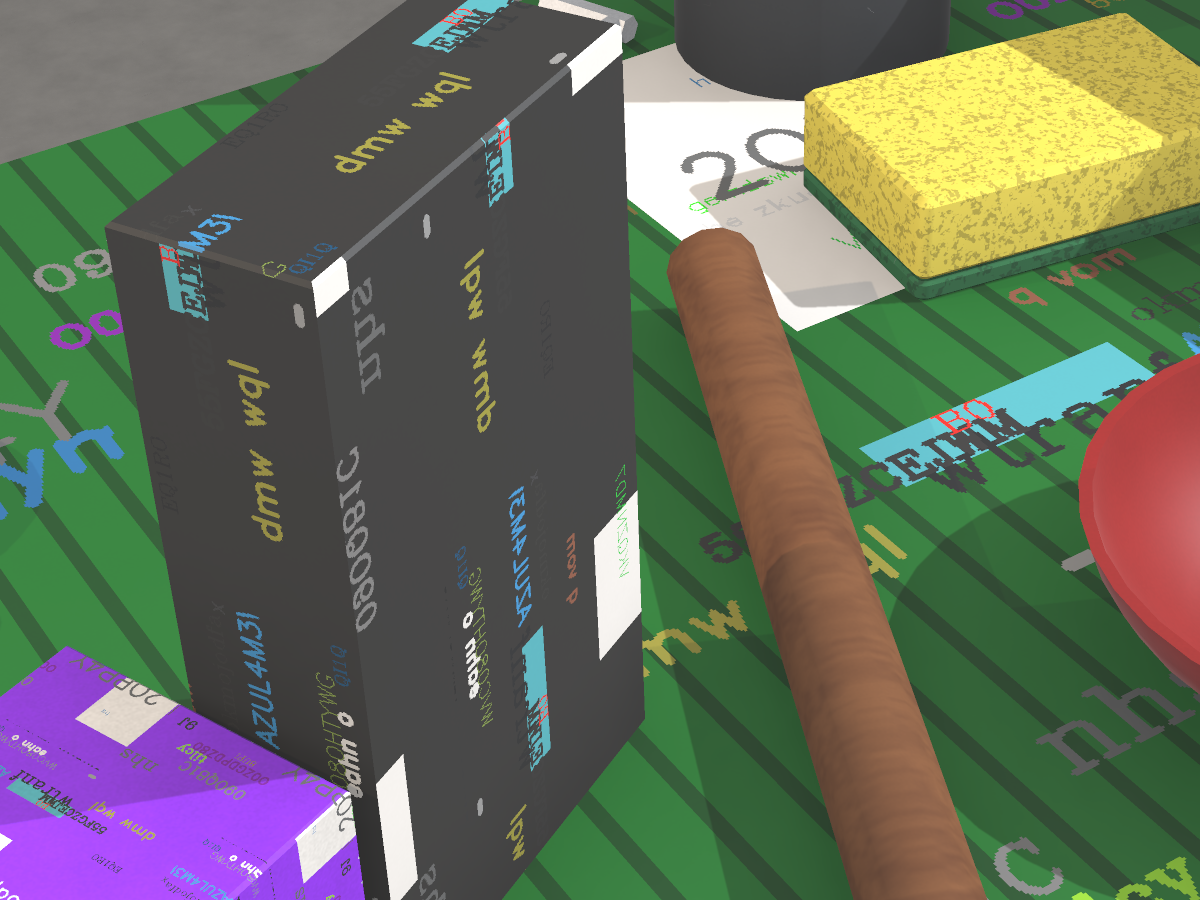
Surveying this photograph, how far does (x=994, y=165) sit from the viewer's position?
660 mm

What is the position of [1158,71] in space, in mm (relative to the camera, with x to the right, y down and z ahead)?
(159, -108, 698)

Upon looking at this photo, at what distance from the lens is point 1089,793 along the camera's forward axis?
51.5 cm

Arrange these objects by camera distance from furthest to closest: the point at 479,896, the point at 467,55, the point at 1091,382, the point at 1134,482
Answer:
the point at 1091,382 → the point at 1134,482 → the point at 479,896 → the point at 467,55

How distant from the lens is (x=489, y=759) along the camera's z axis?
472 mm

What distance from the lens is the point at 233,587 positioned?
1.388 feet

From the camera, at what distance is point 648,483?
60.5 cm

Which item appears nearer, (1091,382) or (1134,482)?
(1134,482)

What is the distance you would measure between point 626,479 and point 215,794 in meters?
0.112

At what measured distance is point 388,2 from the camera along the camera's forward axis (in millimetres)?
2855

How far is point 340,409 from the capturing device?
0.388 m

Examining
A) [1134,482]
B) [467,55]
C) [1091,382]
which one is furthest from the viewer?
[1091,382]

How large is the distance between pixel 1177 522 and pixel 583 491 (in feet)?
0.531

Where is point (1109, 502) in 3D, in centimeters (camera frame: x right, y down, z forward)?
(11.3, 1.2, 54.6)

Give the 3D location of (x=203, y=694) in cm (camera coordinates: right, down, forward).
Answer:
(-7.2, 4.4, 44.6)

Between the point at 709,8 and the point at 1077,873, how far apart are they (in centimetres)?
34.5

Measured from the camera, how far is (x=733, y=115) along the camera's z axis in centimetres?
75.0

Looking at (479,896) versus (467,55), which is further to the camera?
(479,896)

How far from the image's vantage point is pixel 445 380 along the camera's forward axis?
1.362 feet

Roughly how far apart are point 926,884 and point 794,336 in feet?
0.730

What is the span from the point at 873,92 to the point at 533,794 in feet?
0.910

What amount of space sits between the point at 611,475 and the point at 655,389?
153mm

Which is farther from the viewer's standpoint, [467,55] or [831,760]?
[831,760]
